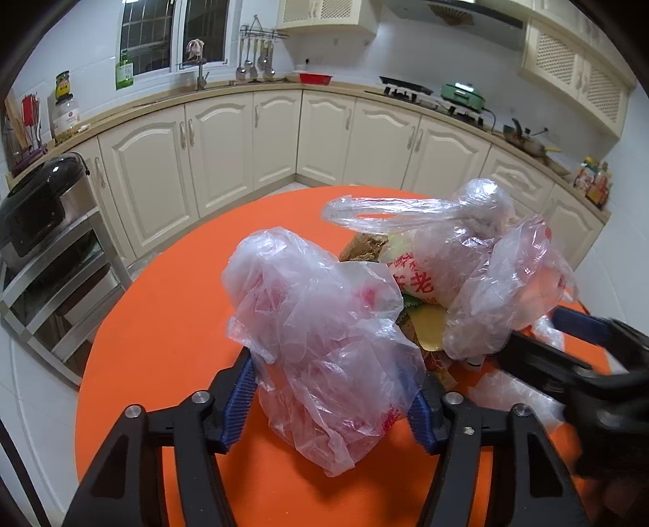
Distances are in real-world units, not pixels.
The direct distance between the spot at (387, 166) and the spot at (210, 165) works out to 101 cm.
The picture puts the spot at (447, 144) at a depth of 108 cm.
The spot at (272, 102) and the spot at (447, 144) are 100 cm apart.
